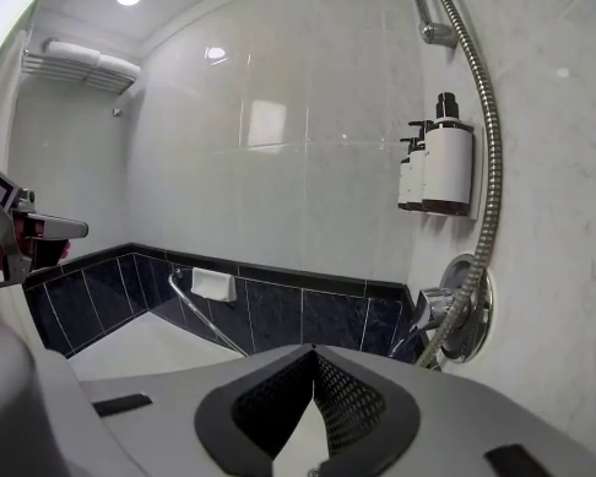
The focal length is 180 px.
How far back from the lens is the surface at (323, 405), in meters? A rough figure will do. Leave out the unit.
0.08
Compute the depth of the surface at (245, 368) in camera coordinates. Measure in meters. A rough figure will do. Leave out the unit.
0.07
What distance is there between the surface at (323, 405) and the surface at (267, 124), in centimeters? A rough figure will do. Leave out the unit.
67
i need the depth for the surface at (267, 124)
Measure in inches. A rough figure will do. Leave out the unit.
22
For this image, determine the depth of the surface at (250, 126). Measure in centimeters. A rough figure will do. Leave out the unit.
57
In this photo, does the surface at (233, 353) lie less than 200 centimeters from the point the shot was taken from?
Yes
